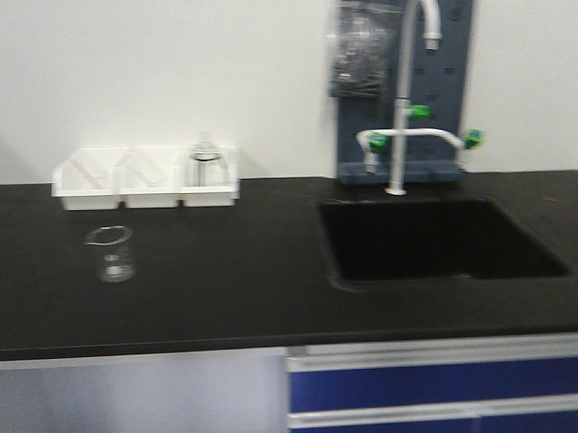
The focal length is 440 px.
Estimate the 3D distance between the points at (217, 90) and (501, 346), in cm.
100.8
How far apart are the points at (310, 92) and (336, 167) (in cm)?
24.3
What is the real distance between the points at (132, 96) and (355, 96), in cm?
66.6
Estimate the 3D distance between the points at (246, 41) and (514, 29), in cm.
80.8
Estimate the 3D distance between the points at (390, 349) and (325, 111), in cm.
75.9
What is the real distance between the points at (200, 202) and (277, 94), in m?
0.412
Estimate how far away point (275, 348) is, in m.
0.836
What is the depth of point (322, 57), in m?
1.261
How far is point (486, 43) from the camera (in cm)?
136.1
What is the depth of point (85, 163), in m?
1.381
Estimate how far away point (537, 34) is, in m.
1.339
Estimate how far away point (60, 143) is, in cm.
135.9
